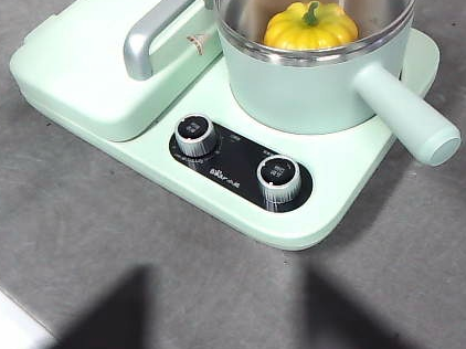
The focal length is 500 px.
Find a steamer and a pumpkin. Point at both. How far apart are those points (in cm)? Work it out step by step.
Steamer: pixel (307, 90), depth ≈ 37.5 cm
Pumpkin: pixel (311, 28), depth ≈ 41.9 cm
Difference in the image plane ≈ 5.9 cm
Depth difference = 41.9 - 37.5 = 4.4 cm
Straight-line distance = sqrt(difference in the image plane^2 + depth difference^2) = sqrt(5.9^2 + 4.4^2) = 7.4 cm
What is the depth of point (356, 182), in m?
0.385
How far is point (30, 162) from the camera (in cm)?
51.7
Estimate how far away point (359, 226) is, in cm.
42.2
